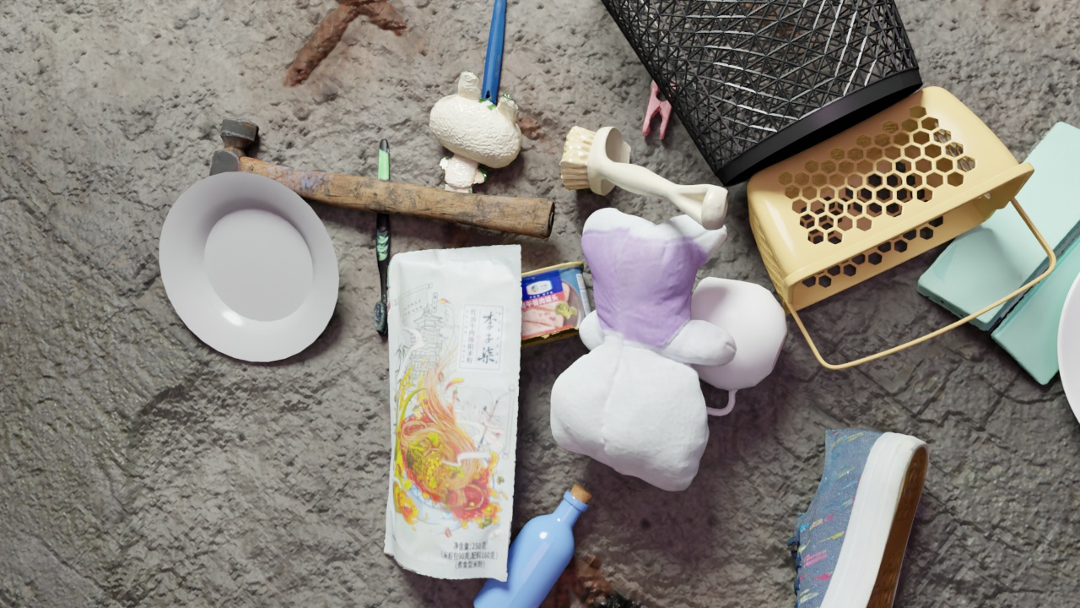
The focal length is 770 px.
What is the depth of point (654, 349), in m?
0.54
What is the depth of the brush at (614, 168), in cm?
58.6
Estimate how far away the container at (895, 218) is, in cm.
60.6
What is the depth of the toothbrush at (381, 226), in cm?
71.5
